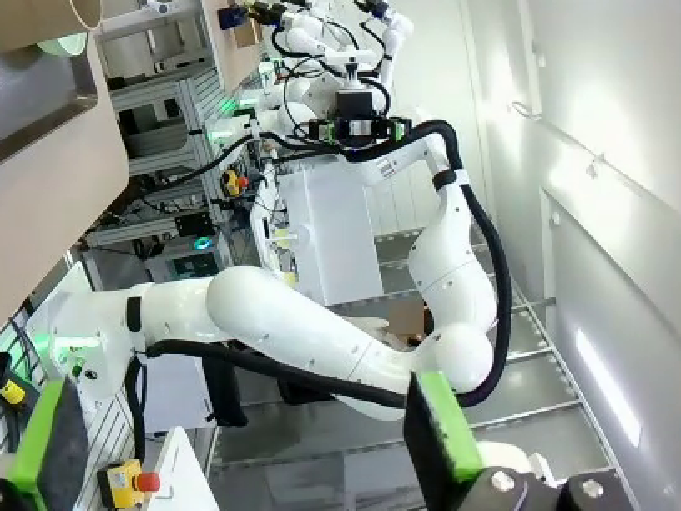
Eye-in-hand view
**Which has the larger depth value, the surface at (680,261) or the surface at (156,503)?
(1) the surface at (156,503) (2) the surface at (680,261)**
2

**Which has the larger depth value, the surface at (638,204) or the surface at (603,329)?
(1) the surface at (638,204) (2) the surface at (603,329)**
2

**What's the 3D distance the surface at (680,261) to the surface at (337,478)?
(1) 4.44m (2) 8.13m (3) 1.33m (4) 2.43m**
4

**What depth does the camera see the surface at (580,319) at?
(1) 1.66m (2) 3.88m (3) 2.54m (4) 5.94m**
2

